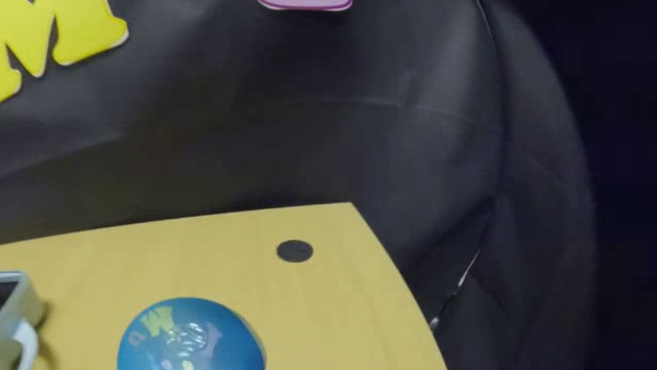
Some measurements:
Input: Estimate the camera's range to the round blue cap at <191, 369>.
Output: ~5.5 cm
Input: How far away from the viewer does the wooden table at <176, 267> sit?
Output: ~47.8 cm
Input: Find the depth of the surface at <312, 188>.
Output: ~68.2 cm
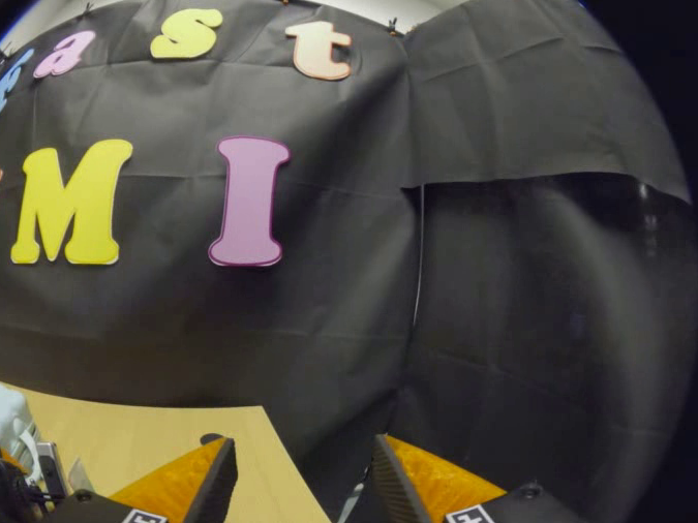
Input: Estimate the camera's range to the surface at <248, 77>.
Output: ~73.2 cm
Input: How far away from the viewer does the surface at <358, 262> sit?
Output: ~86.3 cm
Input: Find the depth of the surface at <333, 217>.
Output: ~83.1 cm
